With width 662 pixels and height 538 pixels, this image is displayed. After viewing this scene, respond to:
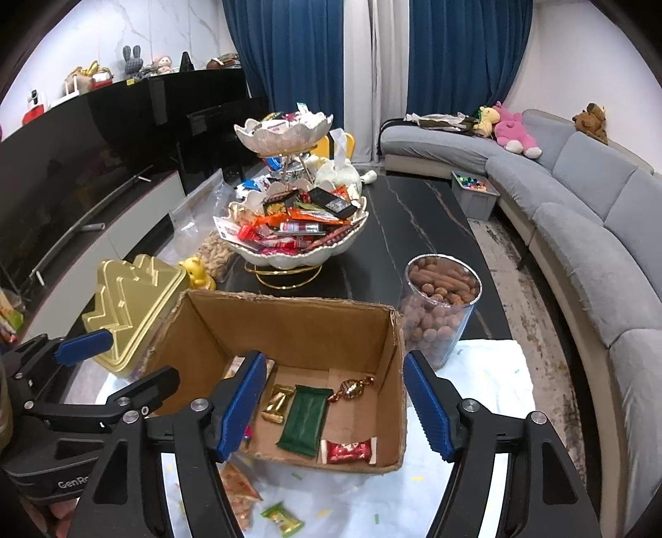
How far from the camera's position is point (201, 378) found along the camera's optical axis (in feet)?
0.918

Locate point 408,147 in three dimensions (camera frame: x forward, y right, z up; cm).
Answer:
(147.9, 49.1, 91.6)

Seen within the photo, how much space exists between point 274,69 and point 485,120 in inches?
77.27

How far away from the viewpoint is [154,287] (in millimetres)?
310

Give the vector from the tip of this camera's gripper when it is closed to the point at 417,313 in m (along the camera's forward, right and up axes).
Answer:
(0.153, 0.094, 0.004)

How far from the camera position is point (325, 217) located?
0.415 meters

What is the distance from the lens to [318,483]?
0.234 metres

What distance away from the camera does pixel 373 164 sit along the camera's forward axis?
2.169 meters

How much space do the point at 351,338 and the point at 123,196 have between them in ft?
5.426

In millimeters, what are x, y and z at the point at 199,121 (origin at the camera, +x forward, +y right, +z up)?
(1175, -837, 1010)

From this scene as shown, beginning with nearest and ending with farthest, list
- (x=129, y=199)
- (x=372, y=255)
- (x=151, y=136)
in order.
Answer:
(x=372, y=255) < (x=129, y=199) < (x=151, y=136)

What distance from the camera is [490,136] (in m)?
1.654

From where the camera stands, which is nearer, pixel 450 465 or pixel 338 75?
pixel 450 465

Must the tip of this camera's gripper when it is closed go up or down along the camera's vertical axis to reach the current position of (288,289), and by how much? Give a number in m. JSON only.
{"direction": "up", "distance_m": 0.029}

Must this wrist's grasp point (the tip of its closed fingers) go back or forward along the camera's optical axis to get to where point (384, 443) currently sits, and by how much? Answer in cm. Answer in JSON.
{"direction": "forward", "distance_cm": 9.1}

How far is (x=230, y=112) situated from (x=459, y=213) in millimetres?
1771

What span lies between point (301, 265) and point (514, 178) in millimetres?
1303

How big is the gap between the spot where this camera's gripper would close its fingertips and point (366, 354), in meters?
0.178

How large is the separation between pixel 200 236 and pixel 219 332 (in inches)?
9.95

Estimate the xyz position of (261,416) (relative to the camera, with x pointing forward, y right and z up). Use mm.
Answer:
(291, -96, -172)

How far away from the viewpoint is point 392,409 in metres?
0.200

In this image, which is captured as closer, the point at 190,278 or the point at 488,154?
the point at 190,278

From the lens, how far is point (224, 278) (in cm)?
50.2

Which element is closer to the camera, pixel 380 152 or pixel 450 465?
pixel 450 465

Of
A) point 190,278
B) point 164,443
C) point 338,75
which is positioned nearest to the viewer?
point 164,443

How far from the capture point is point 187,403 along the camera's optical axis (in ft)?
0.793

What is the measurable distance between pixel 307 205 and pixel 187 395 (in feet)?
1.242
